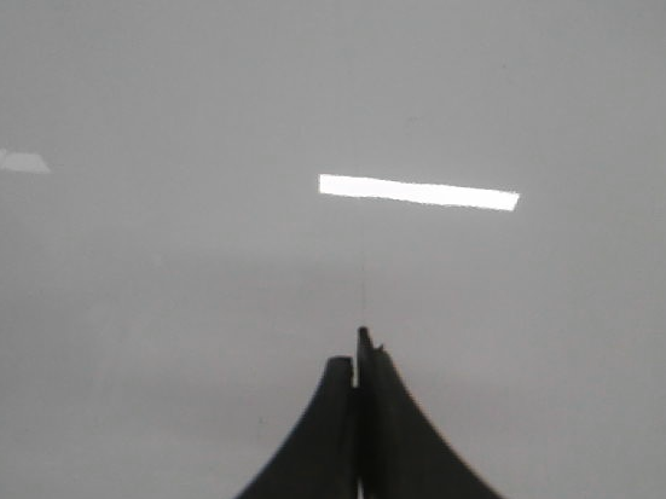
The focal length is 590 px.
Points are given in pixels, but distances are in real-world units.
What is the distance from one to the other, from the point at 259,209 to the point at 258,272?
3.2 centimetres

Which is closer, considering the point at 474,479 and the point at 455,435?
the point at 474,479

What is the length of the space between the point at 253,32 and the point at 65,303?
17.4 centimetres

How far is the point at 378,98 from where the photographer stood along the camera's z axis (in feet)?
1.003

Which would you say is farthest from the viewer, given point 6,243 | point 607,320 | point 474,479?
point 6,243

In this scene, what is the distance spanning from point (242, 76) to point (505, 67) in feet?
0.448

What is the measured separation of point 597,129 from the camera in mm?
301

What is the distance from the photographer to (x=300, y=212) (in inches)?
12.01

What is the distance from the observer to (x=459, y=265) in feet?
0.974

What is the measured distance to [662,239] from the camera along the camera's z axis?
0.294 meters

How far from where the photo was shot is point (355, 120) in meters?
0.305

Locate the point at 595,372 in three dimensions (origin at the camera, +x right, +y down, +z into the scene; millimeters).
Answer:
(129, 61, 293)

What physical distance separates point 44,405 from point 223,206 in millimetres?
143

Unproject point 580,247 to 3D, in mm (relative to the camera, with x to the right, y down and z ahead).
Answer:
(124, -1, 295)

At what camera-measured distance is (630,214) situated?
11.64 inches

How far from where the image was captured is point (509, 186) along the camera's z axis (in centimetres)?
29.9

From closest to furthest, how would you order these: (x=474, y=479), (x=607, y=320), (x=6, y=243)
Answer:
(x=474, y=479)
(x=607, y=320)
(x=6, y=243)

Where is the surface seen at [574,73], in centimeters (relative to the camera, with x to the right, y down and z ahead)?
(12.5, -9.1, 30.4)

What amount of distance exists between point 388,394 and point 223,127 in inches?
9.48

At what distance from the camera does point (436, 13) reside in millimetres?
308

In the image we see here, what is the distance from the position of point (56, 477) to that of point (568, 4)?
0.365 m

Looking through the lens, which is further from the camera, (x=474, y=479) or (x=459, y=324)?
(x=459, y=324)

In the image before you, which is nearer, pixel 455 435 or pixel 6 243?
pixel 455 435
